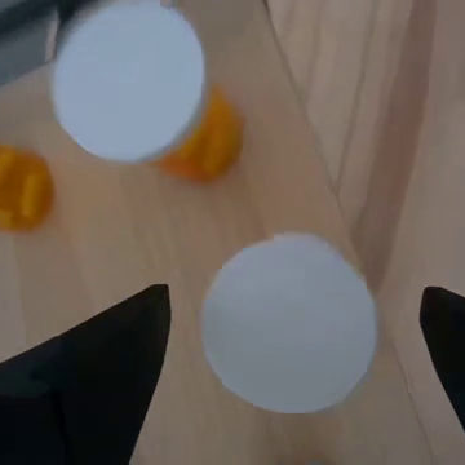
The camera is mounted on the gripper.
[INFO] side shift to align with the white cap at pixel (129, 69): 4.7 cm to the left
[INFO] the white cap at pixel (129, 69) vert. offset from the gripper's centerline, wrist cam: 5.9 cm up
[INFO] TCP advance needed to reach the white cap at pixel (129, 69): 2.4 cm
